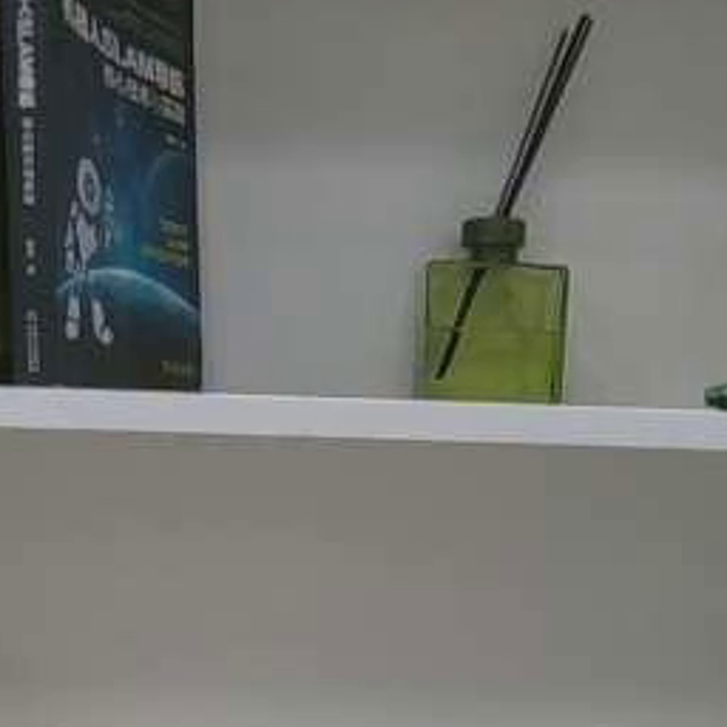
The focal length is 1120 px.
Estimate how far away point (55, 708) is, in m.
0.76
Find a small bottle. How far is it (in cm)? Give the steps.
Location: (495, 310)
Endpoints: (425, 306), (567, 311)
Size in pixels = √((567 − 425)² + (311 − 306)²) = 142 px
Physical size ≈ 8.9 cm
Depth = focal length × physical size / size in pixels = 1120 × 8.9 / 142 = 70.2 cm
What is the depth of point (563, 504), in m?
0.76
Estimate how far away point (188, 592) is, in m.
0.76
